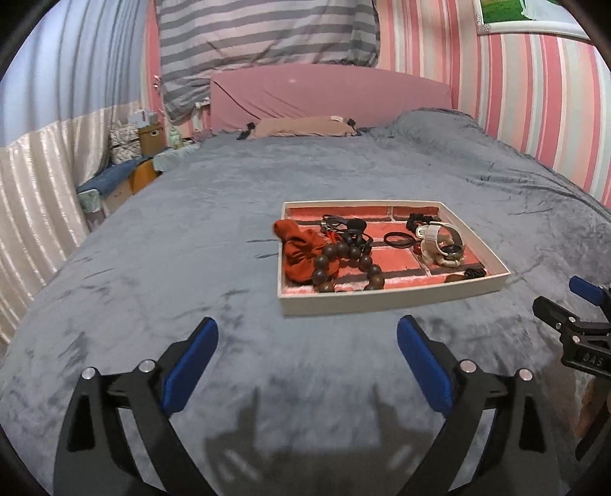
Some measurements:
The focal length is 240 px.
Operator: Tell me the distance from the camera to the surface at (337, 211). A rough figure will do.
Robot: 44 centimeters
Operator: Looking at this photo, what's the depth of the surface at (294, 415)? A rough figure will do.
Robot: 16 centimeters
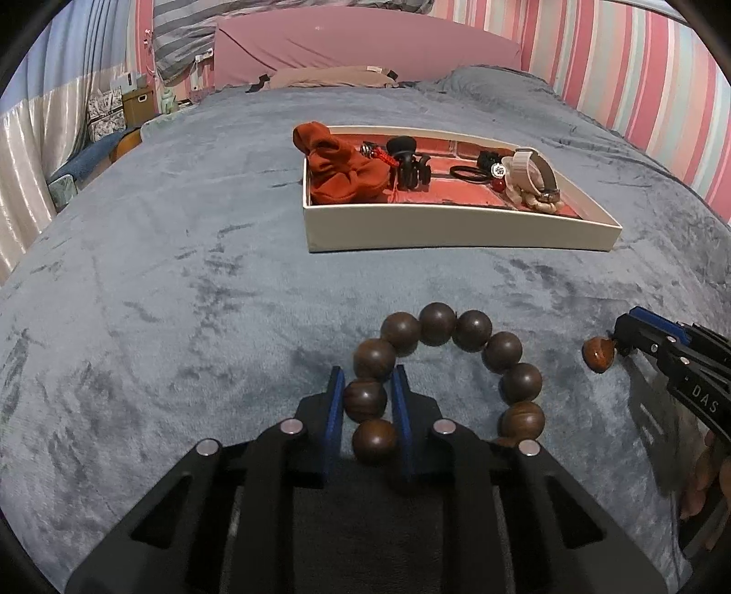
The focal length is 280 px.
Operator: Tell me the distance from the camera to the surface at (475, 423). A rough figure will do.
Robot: 11 centimeters
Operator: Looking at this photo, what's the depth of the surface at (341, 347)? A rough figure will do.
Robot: 13 centimeters
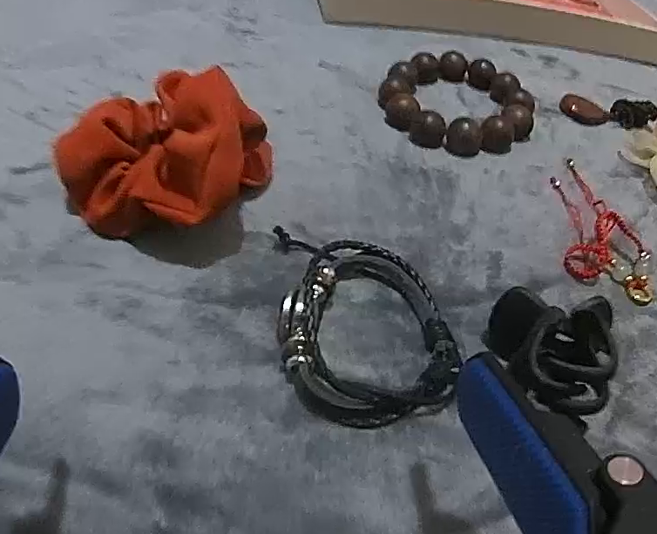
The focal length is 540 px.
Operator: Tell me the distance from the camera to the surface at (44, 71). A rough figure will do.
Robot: 28 centimeters
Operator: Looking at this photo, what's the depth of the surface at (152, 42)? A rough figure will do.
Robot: 32 centimeters
